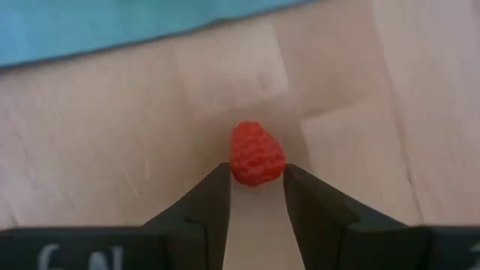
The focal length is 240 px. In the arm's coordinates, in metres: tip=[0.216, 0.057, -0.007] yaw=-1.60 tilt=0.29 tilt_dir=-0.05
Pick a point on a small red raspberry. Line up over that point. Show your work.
Small red raspberry: at (256, 153)
Going straight down, the gripper lands at: (262, 175)
Error right in the image: about -0.003 m
Error up in the image: about 0.010 m
Image right, in the arm's axes = (cos(yaw), sin(yaw)) = (cos(-1.60), sin(-1.60)) = (-0.029, -1.000)
Image up, in the arm's axes = (-sin(yaw), cos(yaw)) = (1.000, -0.029)
Move = error right * image right + error up * image up = -0.003 * (-0.029, -1.000) + 0.010 * (1.000, -0.029) = (0.010, 0.003) m
Goal = tip + move = (0.216, 0.057) + (0.010, 0.003) = (0.226, 0.060) m
Distance to move = sqrt(0.010^2 + 0.003^2) = 0.010 m
Lined up already (within 0.02 m)? 0.010 < 0.02, so yes
